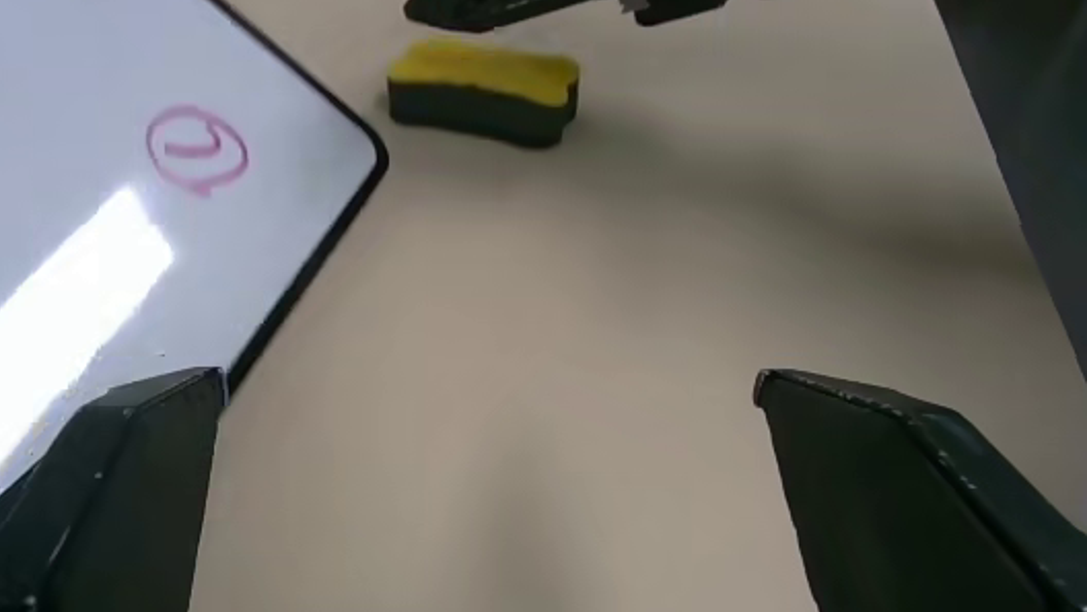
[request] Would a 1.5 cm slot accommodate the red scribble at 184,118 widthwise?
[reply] No
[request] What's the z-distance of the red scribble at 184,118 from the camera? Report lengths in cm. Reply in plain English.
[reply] Depth: 21.7 cm.
